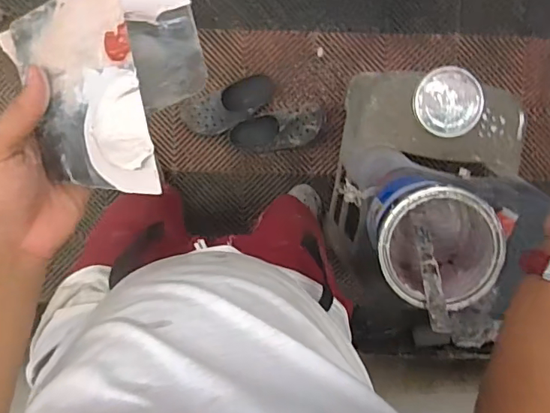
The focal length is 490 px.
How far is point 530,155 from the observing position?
1355mm

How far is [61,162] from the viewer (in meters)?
0.375

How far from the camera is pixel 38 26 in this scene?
35.5 centimetres

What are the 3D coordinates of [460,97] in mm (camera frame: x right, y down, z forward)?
(424, -248, 1079)

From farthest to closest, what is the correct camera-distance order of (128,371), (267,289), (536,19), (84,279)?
(536,19) > (84,279) > (267,289) > (128,371)

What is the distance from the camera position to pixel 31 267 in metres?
0.372

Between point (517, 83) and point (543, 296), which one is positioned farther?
point (517, 83)

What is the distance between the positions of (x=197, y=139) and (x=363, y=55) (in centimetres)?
54.2

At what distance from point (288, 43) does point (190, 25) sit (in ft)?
3.515

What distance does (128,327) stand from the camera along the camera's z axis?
0.384 meters

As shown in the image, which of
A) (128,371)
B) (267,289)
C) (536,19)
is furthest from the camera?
(536,19)

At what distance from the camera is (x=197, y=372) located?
331 mm

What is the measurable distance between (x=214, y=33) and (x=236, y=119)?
0.815 ft

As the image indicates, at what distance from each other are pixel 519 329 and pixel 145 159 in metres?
0.368

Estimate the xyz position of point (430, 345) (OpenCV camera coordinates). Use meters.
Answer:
(0.511, 0.453, 1.589)

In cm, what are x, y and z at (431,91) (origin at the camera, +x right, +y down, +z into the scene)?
(35.8, -26.3, 108.7)

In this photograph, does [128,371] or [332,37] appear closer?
[128,371]

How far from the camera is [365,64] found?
1.402 meters

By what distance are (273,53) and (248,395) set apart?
1225mm

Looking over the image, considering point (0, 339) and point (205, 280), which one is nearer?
point (0, 339)

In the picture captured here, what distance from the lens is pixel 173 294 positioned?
0.405 metres

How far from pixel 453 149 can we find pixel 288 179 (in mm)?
505

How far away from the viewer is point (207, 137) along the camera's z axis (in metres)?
1.447
